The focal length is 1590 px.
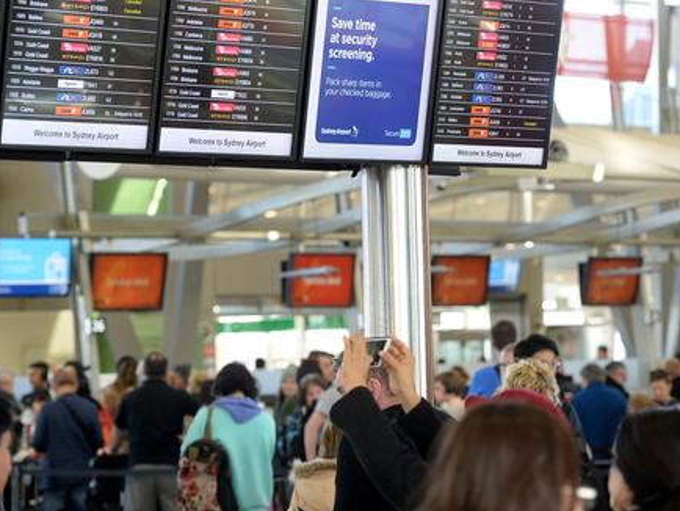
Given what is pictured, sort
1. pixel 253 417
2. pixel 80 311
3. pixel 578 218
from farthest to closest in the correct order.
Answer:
pixel 578 218
pixel 80 311
pixel 253 417

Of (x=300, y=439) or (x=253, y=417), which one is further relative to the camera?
(x=300, y=439)

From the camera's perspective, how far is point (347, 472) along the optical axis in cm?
389

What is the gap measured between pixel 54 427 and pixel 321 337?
18577 millimetres

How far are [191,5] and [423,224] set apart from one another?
3.65 feet

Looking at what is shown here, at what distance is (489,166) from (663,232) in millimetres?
19505

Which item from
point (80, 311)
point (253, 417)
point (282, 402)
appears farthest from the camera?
point (80, 311)

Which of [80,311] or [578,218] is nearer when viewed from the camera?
[80,311]

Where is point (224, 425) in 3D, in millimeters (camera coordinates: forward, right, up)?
(8280, -597, -881)

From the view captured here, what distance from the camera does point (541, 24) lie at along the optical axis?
5401 mm

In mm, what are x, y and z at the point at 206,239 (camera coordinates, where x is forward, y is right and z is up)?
(20491, -1724, 212)

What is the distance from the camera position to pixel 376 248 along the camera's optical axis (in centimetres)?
527

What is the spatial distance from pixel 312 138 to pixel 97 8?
0.80 metres

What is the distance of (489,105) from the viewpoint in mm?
5323

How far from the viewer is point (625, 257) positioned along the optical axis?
22.2m

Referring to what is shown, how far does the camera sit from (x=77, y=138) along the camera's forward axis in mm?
4537

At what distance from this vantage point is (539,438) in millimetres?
2063

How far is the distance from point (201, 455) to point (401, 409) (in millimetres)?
4283

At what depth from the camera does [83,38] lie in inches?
179

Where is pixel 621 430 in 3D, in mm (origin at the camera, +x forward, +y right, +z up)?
(2962, 519, -323)

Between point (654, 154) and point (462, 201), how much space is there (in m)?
10.1

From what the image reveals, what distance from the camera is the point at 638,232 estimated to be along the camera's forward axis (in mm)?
22993

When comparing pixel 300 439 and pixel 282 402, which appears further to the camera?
pixel 282 402
